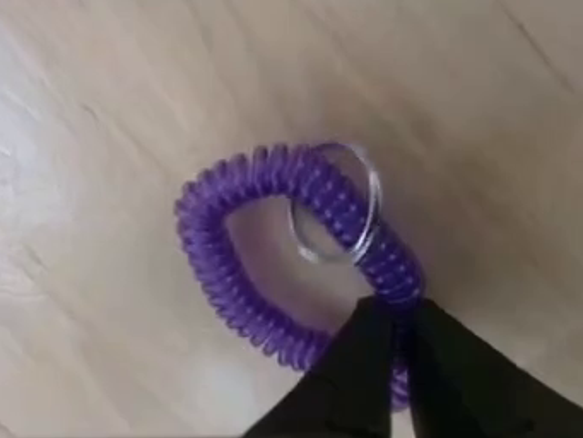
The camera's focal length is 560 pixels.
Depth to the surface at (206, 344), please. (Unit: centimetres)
12.6 cm
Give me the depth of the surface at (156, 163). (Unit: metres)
0.115 m
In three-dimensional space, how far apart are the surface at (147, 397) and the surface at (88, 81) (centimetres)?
7.4 cm
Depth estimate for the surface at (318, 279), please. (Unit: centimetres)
11.1 cm
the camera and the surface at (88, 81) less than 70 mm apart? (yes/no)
no
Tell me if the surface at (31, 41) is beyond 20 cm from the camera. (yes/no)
no
